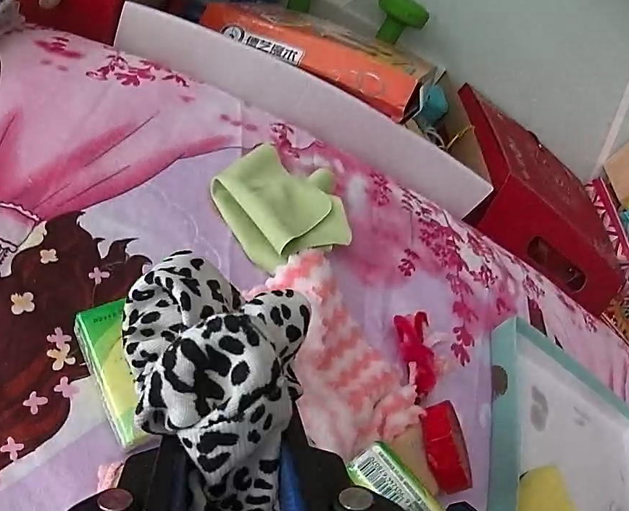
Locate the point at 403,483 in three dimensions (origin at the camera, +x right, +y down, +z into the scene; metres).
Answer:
(0.042, 0.095, 0.172)

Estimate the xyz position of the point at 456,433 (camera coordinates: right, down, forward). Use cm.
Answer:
(8.8, 10.1, 24.1)

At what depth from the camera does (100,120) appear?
268 millimetres

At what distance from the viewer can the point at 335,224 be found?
0.296 m

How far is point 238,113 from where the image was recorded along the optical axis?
0.349 m

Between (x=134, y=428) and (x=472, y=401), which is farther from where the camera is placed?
(x=472, y=401)

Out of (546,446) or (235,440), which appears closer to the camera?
(235,440)

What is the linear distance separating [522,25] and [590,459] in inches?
23.60

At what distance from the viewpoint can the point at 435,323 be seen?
0.325 meters

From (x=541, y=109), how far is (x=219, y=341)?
77.9cm

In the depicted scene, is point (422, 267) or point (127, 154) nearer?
point (127, 154)

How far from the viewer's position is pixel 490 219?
519 mm

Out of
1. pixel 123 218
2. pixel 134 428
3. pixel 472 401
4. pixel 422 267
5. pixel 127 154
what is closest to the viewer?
pixel 134 428

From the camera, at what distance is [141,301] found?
109 millimetres

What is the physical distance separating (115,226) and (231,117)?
152 millimetres

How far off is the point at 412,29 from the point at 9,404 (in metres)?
0.686

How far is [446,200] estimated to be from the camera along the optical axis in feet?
1.491

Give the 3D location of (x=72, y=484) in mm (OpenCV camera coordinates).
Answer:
(-96, 93, 144)

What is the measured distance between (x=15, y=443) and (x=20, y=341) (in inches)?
1.89

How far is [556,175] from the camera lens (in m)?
0.633

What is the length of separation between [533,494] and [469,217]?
1.182 ft

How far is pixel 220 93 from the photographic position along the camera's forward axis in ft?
1.182

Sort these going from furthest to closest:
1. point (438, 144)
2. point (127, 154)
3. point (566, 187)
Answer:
point (566, 187) → point (438, 144) → point (127, 154)
